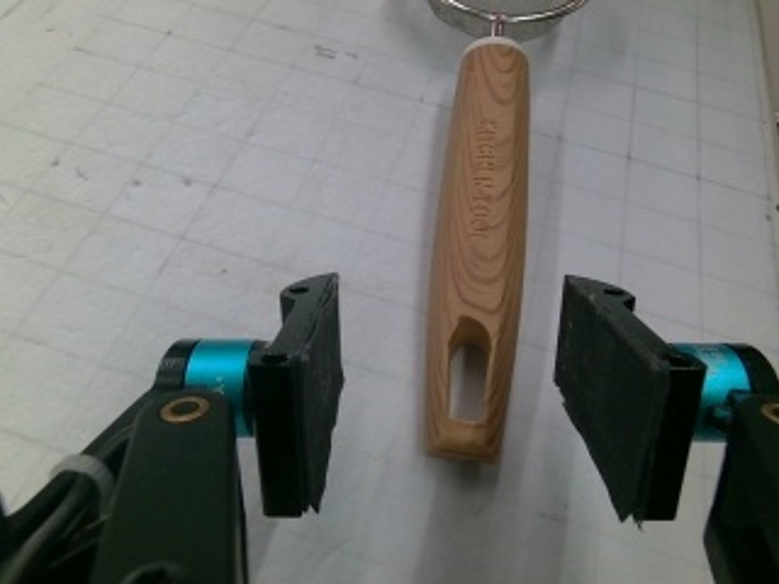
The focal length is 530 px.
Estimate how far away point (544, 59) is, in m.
0.20
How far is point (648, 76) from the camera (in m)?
0.20
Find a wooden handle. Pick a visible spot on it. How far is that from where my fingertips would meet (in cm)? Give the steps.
Where the fingertips would meet: pixel (447, 320), depth ≈ 11.2 cm
Wooden handle: pixel (483, 200), depth ≈ 13.2 cm
Ahead = object depth - fingertip depth = 13.2 - 11.2 = 2.0 cm
Right of the fingertips ≈ 1.1 cm
Down from the fingertips ≈ -2.9 cm
Straight-line distance = sqrt(ahead^2 + right^2 + down^2) = sqrt(2.0^2 + 1.1^2 + (-2.9)^2) = 3.7 cm
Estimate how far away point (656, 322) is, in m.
0.14
